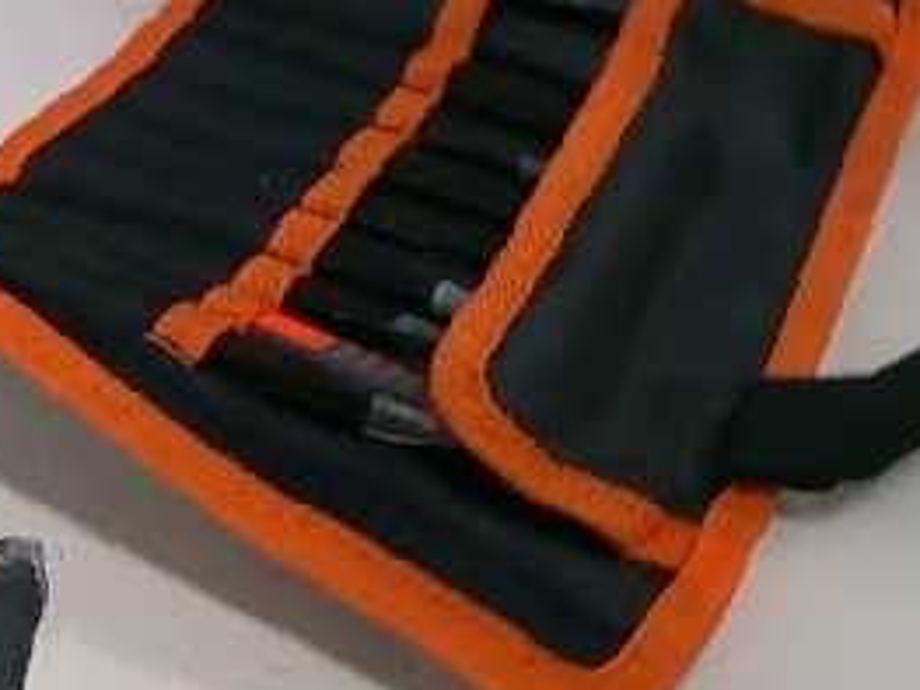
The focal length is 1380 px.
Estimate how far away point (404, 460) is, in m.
0.22
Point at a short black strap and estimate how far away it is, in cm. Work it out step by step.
Position in the image: (869, 401)
Edges: (855, 375), (880, 473)
Apparent size = √((880 − 855)² + (473 − 375)²) = 101 px
Real size ≈ 1.7 cm
Distance from the camera = focal length × real size ÷ apparent size = 1380 × 1.7 ÷ 101 = 23.2 cm
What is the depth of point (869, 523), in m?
0.21
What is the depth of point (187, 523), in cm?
20.9
